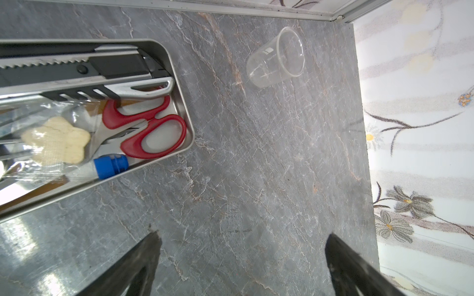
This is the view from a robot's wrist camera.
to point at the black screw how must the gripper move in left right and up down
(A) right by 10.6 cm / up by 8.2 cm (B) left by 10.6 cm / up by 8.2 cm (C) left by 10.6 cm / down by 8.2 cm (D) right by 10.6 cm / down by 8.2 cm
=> (B) left by 10.6 cm / up by 8.2 cm
